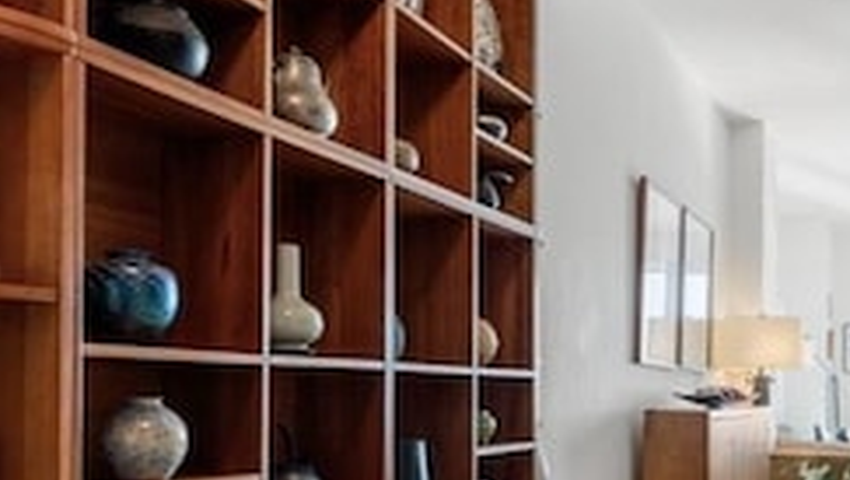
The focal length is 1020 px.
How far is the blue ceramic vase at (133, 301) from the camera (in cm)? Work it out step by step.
Edge pixels: (84, 296), (182, 296)
True size ~ 14.5 cm
Size in pixels = 182 - 84 = 98 px
Depth = focal length * true size / size in pixels = 1020 * 14.5 / 98 = 150.9 cm
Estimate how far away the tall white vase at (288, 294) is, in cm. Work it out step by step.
Edge pixels: (296, 242), (296, 353)
True size ~ 20.2 cm
Size in pixels = 353 - 242 = 111 px
Depth = focal length * true size / size in pixels = 1020 * 20.2 / 111 = 185.6 cm
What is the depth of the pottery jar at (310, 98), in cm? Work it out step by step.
Edge pixels: (289, 48), (325, 138)
True size ~ 17.8 cm
Size in pixels = sqrt((325 - 289)**2 + (138 - 48)**2) = 97 px
Depth = focal length * true size / size in pixels = 1020 * 17.8 / 97 = 187.2 cm
